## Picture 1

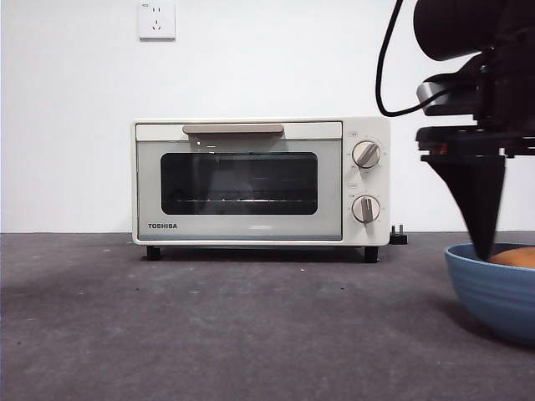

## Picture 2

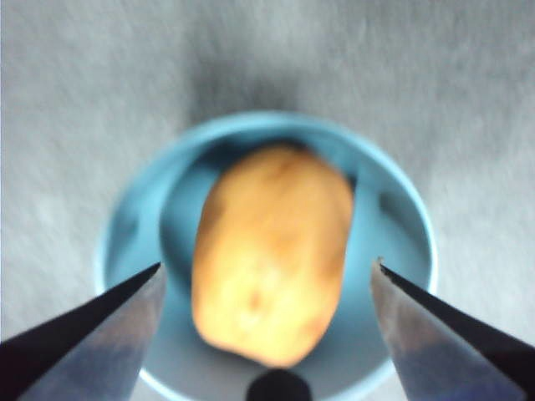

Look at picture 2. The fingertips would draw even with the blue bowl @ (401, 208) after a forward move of 1.7 cm.
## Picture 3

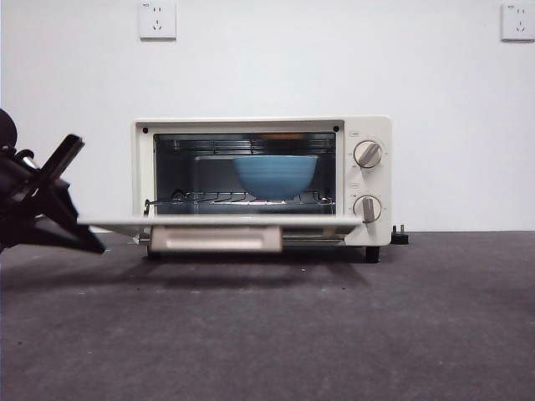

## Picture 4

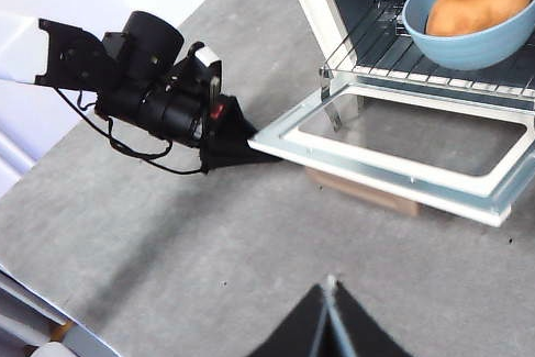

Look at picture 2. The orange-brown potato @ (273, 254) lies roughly 0.6 cm from the fingertips.
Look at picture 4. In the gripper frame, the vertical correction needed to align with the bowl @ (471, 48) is 4.2 cm up.
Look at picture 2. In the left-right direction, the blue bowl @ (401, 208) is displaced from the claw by 4.8 cm to the right.
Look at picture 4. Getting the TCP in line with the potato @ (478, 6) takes 12.1 cm to the right and 7.3 cm up.
